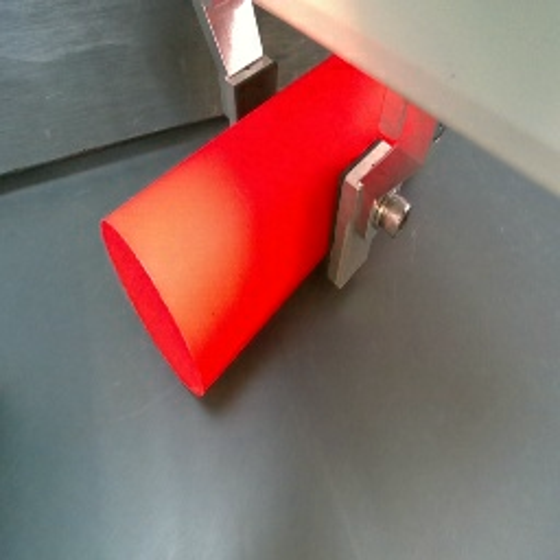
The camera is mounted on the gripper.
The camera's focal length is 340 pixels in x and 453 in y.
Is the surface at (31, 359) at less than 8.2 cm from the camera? Nope
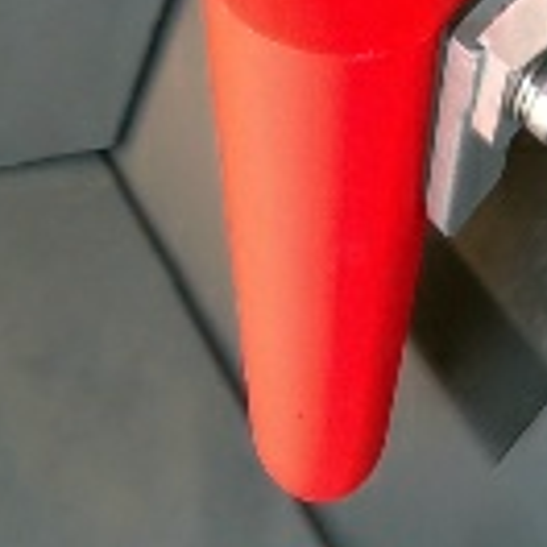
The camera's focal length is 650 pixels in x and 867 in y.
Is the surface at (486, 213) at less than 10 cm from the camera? Nope
